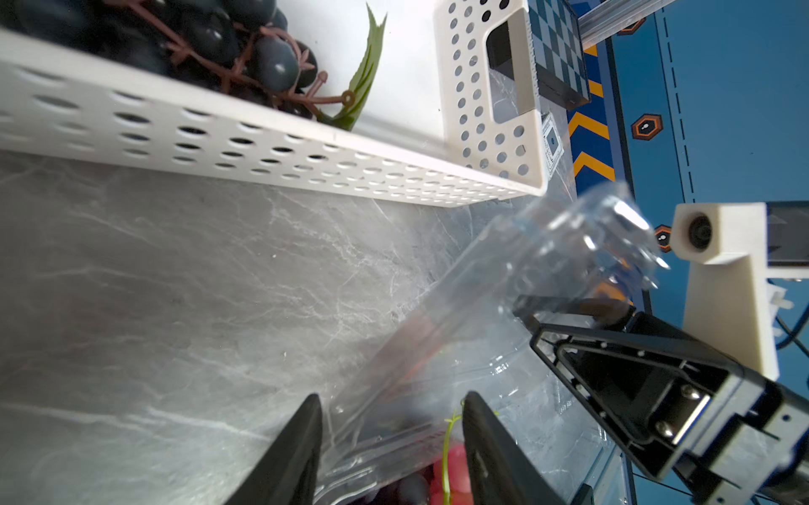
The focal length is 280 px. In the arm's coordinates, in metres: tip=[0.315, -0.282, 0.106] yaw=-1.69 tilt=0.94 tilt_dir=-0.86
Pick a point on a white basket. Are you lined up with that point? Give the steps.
White basket: at (82, 107)
Spot straight below the gripper: (289, 366)
Error right in the picture ≈ -0.084 m
Error up in the picture ≈ 0.081 m
Picture right, in the arm's axes = (cos(yaw), sin(yaw)) = (cos(-1.69), sin(-1.69)) = (-0.119, -0.993)
Picture up, in the arm's axes = (-sin(yaw), cos(yaw)) = (0.993, -0.119)
Move = error right · picture right + error up · picture up = -0.084 · (-0.119, -0.993) + 0.081 · (0.993, -0.119) = (0.090, 0.074) m
Goal = tip + move = (0.315, -0.282) + (0.090, 0.074) = (0.405, -0.208) m
Length of the move = √(0.090² + 0.074²) = 0.117 m
Lined up (within 0.02 m)? 0.117 ≥ 0.02, so no
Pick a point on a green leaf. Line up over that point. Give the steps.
Green leaf: at (360, 83)
Spot straight below the gripper: (289, 366)
Error right in the picture ≈ 0.005 m
Error up in the picture ≈ 0.137 m
Picture right, in the arm's axes = (cos(yaw), sin(yaw)) = (cos(-1.69), sin(-1.69)) = (-0.119, -0.993)
Picture up, in the arm's axes = (-sin(yaw), cos(yaw)) = (0.993, -0.119)
Move = error right · picture right + error up · picture up = 0.005 · (-0.119, -0.993) + 0.137 · (0.993, -0.119) = (0.135, -0.021) m
Goal = tip + move = (0.315, -0.282) + (0.135, -0.021) = (0.450, -0.303) m
Length of the move = √(0.135² + (-0.021)²) = 0.137 m
Lined up to begin with (within 0.02 m)? 0.137 ≥ 0.02, so no
